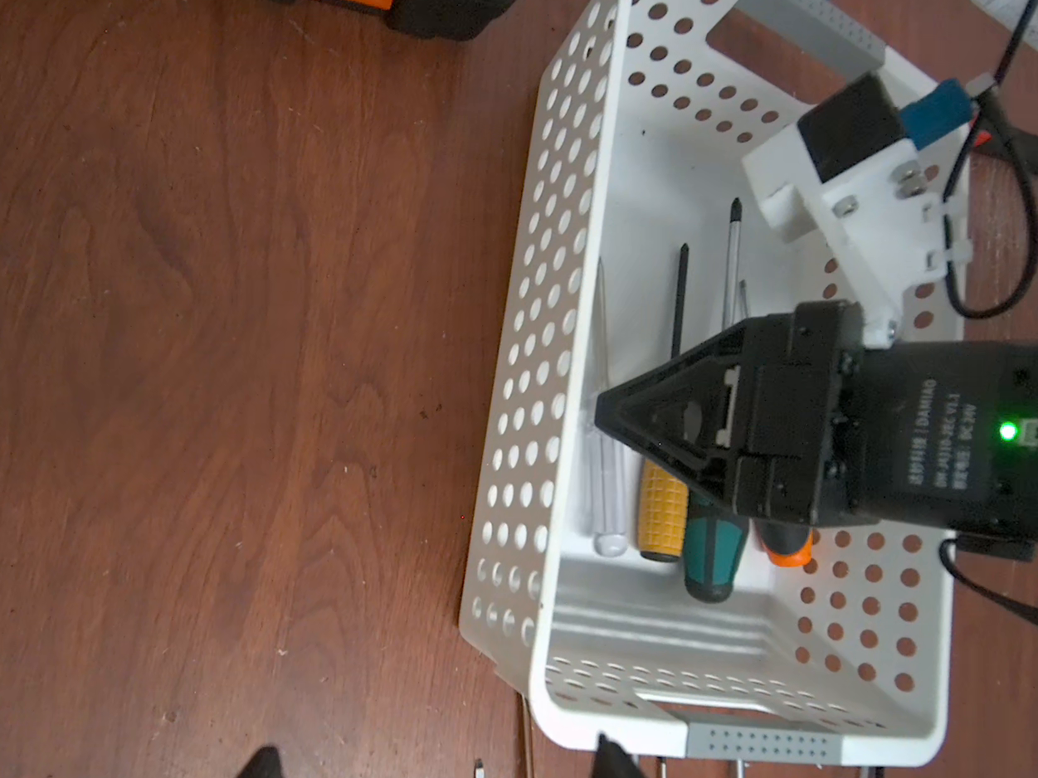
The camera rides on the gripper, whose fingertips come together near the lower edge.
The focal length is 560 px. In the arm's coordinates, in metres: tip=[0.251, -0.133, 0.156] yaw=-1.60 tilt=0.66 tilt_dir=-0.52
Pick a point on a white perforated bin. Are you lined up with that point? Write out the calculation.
White perforated bin: at (822, 648)
Where the gripper would land if lowered straight down: (311, 616)
Offset right in the image ≈ 0.255 m
Offset up in the image ≈ -0.025 m
Image right, in the arm's axes = (cos(yaw), sin(yaw)) = (cos(-1.60), sin(-1.60)) = (-0.029, -1.000)
Image up, in the arm's axes = (-sin(yaw), cos(yaw)) = (1.000, -0.029)
Move = offset right × image right + offset up × image up = 0.255 × (-0.029, -1.000) + (-0.025) × (1.000, -0.029) = (-0.032, -0.254) m
New position = tip + move = (0.251, -0.133) + (-0.032, -0.254) = (0.219, -0.387) m
Distance to move = √((-0.032)² + (-0.254)²) = 0.256 m
Lined up (within 0.02 m)? 0.256 ≥ 0.02, so no
